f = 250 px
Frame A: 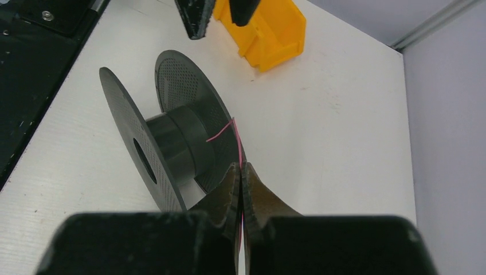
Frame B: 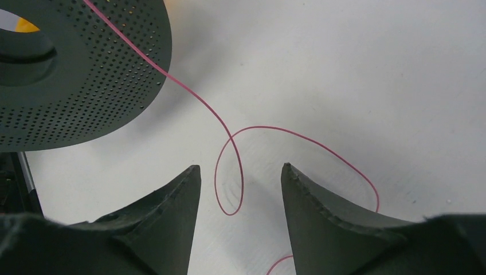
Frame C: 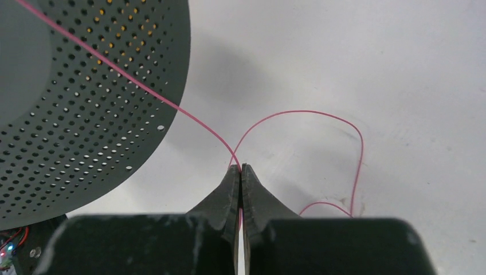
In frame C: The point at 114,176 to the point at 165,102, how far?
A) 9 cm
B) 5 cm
B)
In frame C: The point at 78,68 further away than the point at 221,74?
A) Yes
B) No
B)
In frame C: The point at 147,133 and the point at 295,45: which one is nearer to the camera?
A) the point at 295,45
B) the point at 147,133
B)
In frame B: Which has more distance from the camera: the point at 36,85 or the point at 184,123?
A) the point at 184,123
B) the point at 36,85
A)
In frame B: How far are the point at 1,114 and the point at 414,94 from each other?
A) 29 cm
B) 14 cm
A)
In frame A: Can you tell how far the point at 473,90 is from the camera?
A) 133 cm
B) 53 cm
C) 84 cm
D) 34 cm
B)
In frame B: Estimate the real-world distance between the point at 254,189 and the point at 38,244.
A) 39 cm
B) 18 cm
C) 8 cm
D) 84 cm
B)
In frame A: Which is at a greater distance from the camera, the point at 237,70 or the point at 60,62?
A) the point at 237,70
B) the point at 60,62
A)
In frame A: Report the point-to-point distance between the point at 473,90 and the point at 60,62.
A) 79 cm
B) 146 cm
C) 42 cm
A)
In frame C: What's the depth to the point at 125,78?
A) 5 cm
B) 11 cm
B)
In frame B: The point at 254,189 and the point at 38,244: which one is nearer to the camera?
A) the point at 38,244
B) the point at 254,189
A)
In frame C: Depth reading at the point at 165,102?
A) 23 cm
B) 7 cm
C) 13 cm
C)
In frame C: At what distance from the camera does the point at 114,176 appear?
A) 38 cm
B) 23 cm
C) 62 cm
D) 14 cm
D)
